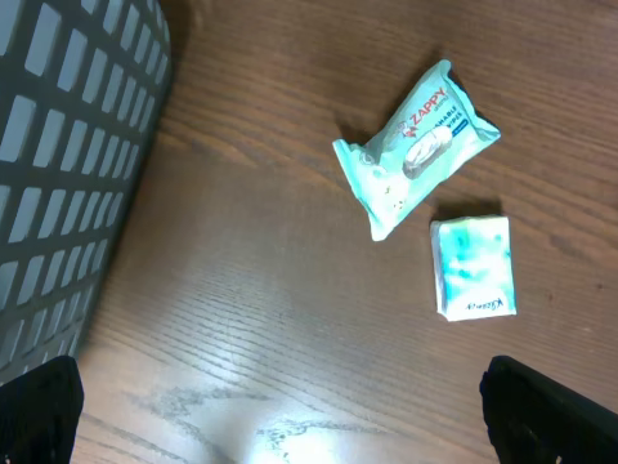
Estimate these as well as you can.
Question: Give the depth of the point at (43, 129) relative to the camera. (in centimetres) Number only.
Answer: 17.7

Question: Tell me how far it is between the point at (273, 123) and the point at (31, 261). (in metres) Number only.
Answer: 0.207

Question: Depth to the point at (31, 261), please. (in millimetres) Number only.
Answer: 208

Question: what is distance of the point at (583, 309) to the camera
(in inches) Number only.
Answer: 13.7

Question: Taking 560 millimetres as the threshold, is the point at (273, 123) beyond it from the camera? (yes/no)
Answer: No.

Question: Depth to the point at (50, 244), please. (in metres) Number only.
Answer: 0.224

